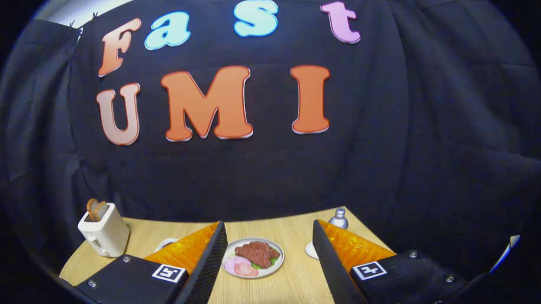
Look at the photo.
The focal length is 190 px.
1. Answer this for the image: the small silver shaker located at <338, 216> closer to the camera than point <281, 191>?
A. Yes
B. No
A
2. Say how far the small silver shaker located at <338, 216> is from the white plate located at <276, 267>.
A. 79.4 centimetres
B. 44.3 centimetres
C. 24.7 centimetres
C
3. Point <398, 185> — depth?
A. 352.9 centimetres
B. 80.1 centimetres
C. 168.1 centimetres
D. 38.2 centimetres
B
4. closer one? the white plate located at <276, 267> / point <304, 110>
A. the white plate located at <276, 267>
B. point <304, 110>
A
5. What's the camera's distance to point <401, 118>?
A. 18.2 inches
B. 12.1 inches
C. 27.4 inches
C
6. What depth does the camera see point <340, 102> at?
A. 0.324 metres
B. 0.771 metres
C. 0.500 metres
B
